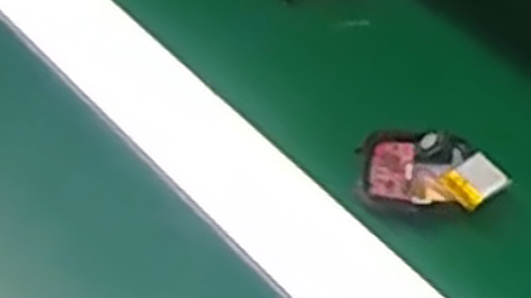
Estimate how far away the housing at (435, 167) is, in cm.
44.0
